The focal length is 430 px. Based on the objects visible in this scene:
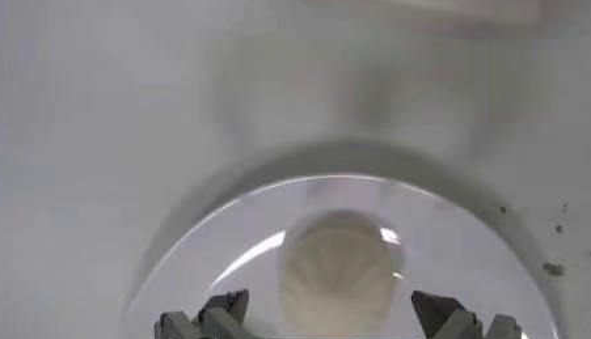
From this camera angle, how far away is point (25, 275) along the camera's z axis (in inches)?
12.64

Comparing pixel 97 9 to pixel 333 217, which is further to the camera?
pixel 97 9

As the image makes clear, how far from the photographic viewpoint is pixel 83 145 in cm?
32.5

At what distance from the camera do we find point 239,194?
1.042 ft

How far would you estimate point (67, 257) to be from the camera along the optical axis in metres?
0.321

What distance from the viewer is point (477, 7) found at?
31.7cm

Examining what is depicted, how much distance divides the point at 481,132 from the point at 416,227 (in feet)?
0.286

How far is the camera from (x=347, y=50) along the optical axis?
0.320 metres

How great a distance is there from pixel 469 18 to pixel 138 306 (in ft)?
1.029

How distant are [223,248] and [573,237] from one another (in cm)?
25.6

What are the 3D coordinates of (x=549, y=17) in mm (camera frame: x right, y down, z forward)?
(187, -111, 314)

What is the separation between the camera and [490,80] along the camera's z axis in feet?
1.030

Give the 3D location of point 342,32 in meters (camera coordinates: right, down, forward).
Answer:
(0.035, -0.100, 0.321)

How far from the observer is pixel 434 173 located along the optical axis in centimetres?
31.2

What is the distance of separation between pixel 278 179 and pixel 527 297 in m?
0.197

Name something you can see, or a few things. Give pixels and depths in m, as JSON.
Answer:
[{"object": "bun", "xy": [340, 270], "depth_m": 0.302}]
